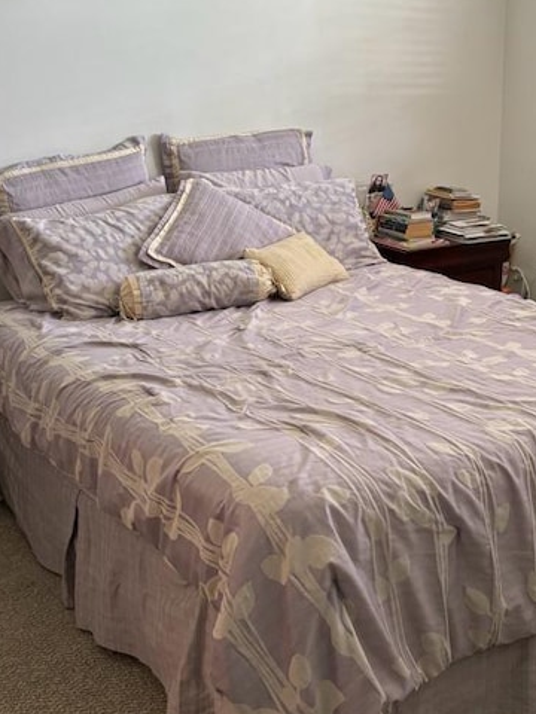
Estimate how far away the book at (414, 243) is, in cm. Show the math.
Endpoints: (373, 242), (445, 244)
Actual span: about 30.5 cm
Span in pixels = sqrt((445 - 373)^2 + (244 - 242)^2) = 72 px
Focal length: about 940 px
Distance = focal length * actual span / span in pixels = 940 * 30.5 / 72 = 398.2 cm
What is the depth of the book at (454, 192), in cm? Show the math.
Endpoints: (424, 192), (476, 195)
Actual span: about 23.5 cm
Span in pixels = sqrt((476 - 424)^2 + (195 - 192)^2) = 52 px
Distance = focal length * actual span / span in pixels = 940 * 23.5 / 52 = 424.8 cm
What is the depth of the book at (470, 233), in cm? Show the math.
Endpoints: (437, 234), (509, 232)
Actual span: about 31.3 cm
Span in pixels = sqrt((509 - 437)^2 + (234 - 232)^2) = 72 px
Distance = focal length * actual span / span in pixels = 940 * 31.3 / 72 = 408.6 cm
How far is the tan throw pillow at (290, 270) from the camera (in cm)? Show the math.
Endpoints: (245, 254), (347, 275)
Actual span: about 36.4 cm
Span in pixels = sqrt((347 - 245)^2 + (275 - 254)^2) = 104 px
Distance = focal length * actual span / span in pixels = 940 * 36.4 / 104 = 329.0 cm
